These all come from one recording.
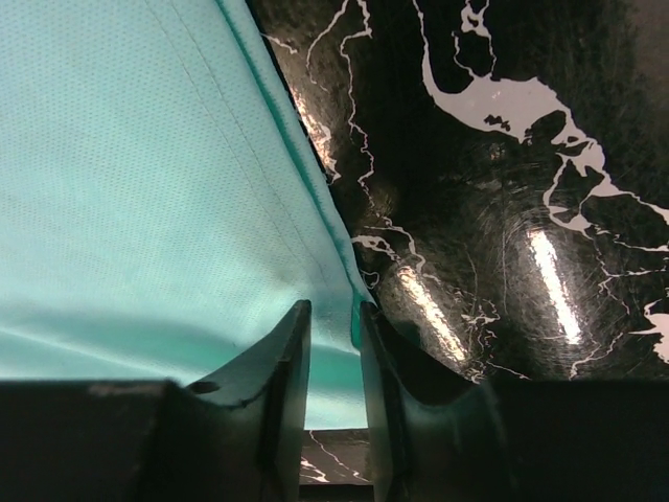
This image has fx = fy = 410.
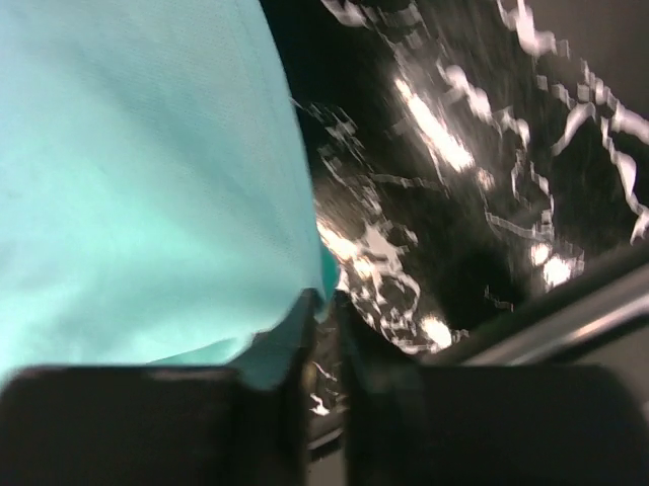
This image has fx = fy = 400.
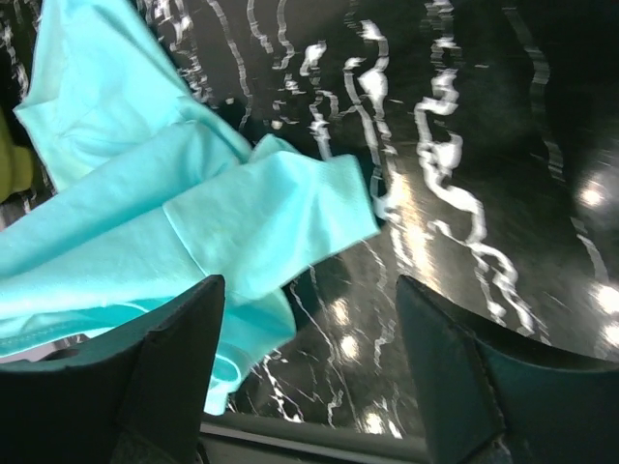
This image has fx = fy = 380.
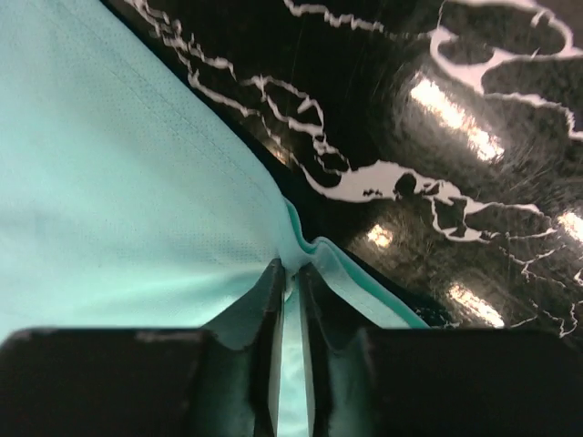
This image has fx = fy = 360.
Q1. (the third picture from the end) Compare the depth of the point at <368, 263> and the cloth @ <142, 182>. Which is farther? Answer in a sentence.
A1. It would be the point at <368, 263>.

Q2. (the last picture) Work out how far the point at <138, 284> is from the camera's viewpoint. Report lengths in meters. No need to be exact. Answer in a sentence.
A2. That's 0.17 metres.

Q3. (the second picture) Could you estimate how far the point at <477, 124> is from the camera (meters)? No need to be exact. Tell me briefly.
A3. Looks like 0.19 metres.

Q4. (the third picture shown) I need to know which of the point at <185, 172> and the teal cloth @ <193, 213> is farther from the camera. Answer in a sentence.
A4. My answer is the point at <185, 172>.

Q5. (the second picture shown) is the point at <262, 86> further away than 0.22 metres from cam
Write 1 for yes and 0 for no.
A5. 0

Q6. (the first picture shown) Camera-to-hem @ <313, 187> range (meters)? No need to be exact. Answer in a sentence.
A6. It's 0.12 metres away.

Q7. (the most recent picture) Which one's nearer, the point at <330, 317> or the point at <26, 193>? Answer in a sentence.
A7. The point at <330, 317> is closer to the camera.

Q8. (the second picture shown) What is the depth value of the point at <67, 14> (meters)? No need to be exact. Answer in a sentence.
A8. It's about 0.16 metres away.

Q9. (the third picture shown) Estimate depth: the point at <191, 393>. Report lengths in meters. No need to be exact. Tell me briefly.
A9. Around 0.11 metres.

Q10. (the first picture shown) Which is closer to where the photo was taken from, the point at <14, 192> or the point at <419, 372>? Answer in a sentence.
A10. The nearer one is the point at <419, 372>.

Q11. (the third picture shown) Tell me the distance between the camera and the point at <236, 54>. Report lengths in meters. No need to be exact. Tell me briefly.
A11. Roughly 0.28 metres.

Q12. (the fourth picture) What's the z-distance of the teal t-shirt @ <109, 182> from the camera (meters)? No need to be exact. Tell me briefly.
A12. Approximately 0.14 metres.

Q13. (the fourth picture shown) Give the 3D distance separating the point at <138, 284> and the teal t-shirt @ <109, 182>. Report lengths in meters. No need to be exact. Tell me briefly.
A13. About 0.05 metres.

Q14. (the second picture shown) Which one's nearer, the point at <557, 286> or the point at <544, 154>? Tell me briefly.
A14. The point at <544, 154>.

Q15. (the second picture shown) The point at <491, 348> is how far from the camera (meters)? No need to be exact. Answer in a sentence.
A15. It's roughly 0.27 metres from the lens.

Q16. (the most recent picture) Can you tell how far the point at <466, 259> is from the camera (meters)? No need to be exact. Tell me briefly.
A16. About 0.14 metres.

